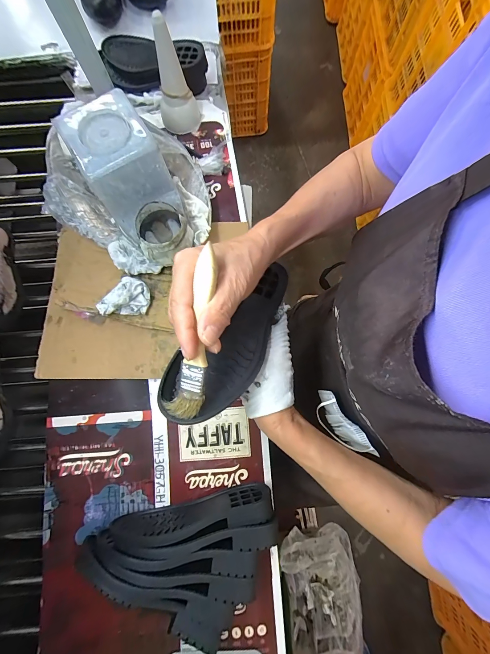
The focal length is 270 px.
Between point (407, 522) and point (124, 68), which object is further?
point (124, 68)

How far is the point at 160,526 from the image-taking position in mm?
343

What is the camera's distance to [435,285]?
184 millimetres

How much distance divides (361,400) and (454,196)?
0.164 metres

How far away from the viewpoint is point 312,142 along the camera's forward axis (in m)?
1.488

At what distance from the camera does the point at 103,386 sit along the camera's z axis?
41.3cm

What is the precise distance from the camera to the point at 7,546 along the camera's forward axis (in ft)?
1.388

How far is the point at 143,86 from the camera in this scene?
20.64 inches

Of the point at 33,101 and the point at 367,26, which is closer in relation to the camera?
the point at 33,101

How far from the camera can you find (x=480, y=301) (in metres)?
0.157

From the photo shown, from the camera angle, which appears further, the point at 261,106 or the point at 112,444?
the point at 261,106

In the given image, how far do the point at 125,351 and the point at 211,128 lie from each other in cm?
43.1

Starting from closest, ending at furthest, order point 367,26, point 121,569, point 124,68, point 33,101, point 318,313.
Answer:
point 121,569 < point 318,313 < point 124,68 < point 33,101 < point 367,26

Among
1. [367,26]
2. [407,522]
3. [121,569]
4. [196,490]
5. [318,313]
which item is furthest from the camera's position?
[367,26]

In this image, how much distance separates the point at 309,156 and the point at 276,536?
5.182ft

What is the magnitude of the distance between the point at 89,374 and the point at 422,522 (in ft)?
1.431

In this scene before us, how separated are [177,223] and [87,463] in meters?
0.380

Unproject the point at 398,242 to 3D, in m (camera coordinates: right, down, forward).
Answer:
(0.123, -0.067, 0.217)

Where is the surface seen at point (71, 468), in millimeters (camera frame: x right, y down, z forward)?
(-255, 208, 398)

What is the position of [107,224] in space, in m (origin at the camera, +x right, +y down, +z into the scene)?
(-0.230, -0.172, 0.453)

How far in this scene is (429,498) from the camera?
26.7cm

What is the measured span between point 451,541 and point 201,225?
44.9 cm

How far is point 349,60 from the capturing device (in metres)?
1.356
